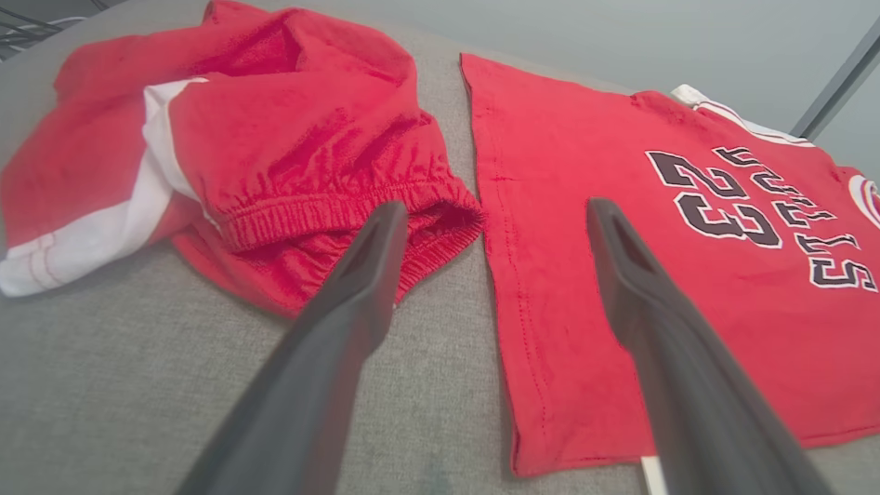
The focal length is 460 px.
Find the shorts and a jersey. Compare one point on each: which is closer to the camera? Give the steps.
Shorts: pixel (282, 140), depth ≈ 19.3 cm
Jersey: pixel (709, 245), depth ≈ 28.6 cm
Compare the depths: 19.3 < 28.6
Closer: shorts
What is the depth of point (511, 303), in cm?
20.9
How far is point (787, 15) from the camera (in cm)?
74.1
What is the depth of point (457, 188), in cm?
22.2
